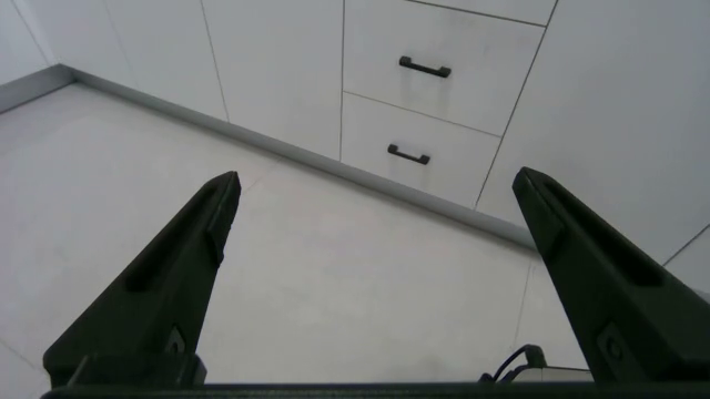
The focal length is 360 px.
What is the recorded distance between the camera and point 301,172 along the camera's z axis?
108.2 cm

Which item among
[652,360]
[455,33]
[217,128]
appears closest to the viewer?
[652,360]

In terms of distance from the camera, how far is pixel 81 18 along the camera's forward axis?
109.4cm

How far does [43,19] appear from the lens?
3.898 ft

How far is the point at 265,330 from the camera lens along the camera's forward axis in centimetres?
75.2

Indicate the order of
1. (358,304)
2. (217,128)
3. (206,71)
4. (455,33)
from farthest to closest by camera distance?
(217,128), (206,71), (358,304), (455,33)

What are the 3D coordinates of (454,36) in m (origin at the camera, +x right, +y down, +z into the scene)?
(0.183, -0.314, 0.646)

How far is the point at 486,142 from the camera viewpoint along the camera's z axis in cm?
74.6

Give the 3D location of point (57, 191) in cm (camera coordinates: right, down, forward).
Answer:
(-83.3, -5.1, 100.2)

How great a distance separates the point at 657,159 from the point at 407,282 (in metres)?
0.533

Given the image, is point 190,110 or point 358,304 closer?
point 358,304

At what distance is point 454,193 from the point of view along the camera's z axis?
0.862 meters

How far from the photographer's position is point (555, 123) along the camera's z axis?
2.174 feet

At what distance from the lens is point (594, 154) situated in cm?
66.7

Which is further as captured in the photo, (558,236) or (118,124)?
(118,124)

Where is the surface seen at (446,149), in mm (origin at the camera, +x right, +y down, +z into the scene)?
(207, -132, 797)

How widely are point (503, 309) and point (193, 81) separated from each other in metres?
1.024

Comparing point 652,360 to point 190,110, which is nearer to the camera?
point 652,360

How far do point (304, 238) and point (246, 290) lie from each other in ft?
0.626

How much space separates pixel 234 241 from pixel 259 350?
0.297m

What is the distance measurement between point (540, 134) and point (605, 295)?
694 mm

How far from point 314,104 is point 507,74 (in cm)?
44.9

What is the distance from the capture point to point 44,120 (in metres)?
1.229
